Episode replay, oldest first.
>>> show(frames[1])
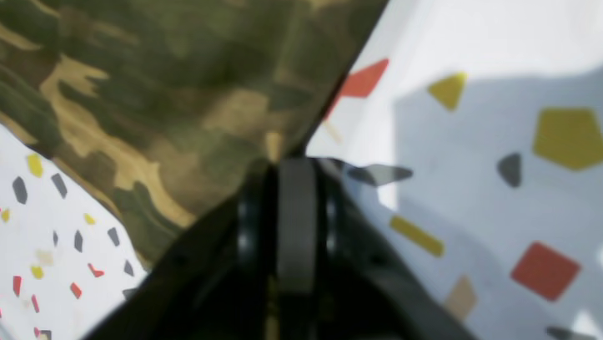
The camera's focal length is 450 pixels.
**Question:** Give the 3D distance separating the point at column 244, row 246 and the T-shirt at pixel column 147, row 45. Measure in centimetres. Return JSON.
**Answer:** {"result_cm": 8.6}

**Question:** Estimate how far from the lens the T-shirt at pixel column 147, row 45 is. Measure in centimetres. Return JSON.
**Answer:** {"result_cm": 14.6}

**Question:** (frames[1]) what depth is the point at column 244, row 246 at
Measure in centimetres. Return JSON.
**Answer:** {"result_cm": 9.0}

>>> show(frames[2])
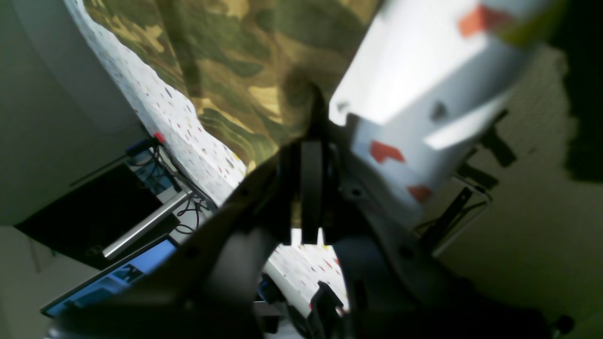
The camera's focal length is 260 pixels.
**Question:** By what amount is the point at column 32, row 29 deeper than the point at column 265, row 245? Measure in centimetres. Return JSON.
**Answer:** {"result_cm": 44.3}

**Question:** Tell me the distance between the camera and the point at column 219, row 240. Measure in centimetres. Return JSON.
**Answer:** {"result_cm": 6.6}

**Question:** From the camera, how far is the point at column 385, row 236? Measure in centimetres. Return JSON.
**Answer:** {"result_cm": 6.8}

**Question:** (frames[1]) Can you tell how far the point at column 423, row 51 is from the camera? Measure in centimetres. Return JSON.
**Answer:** {"result_cm": 10.4}

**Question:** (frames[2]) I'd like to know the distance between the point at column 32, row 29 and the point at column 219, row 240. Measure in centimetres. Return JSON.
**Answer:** {"result_cm": 80.5}

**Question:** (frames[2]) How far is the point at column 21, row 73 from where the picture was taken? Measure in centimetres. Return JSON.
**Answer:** {"result_cm": 55.2}

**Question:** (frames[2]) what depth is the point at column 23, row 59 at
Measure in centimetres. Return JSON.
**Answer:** {"result_cm": 54.5}

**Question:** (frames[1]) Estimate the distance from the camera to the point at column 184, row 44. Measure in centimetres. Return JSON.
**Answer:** {"result_cm": 13.6}

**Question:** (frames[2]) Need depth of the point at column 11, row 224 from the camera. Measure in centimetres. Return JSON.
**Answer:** {"result_cm": 60.8}

